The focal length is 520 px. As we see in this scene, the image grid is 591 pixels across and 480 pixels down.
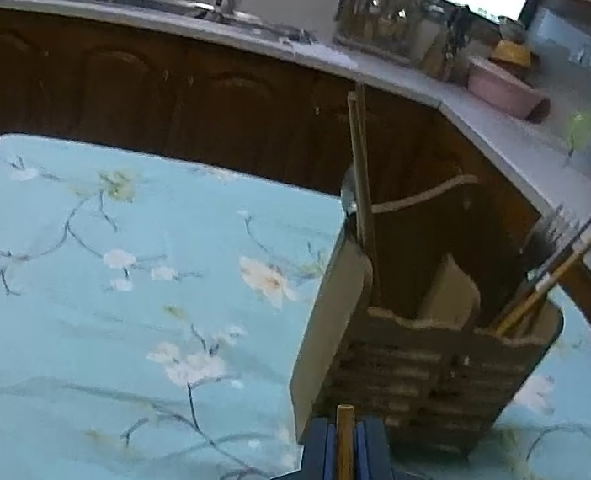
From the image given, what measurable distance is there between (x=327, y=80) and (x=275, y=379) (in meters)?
1.14

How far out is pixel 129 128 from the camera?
138.3cm

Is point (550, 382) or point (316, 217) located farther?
point (316, 217)

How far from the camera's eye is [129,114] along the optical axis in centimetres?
136.1

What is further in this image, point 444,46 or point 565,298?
point 444,46

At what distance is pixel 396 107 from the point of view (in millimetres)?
1432

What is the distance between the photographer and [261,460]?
0.32 m

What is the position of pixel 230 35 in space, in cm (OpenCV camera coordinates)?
(-17.7, -53.8, 128.8)

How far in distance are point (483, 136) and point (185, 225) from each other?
0.91 m

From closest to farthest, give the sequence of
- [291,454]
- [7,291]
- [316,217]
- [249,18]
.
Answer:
1. [291,454]
2. [7,291]
3. [316,217]
4. [249,18]

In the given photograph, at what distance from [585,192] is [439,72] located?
854 millimetres

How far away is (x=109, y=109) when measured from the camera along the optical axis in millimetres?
1348

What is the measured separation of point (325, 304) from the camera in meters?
0.33

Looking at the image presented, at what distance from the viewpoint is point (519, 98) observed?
170.3cm

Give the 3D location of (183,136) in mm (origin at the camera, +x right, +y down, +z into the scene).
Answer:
(-315, -291, 1415)

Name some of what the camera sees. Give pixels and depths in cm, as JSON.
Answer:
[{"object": "wooden utensil holder", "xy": [428, 365], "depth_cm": 30.7}, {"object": "table", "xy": [43, 315], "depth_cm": 36.1}]

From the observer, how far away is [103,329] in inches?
14.54

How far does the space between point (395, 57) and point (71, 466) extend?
68.44 inches
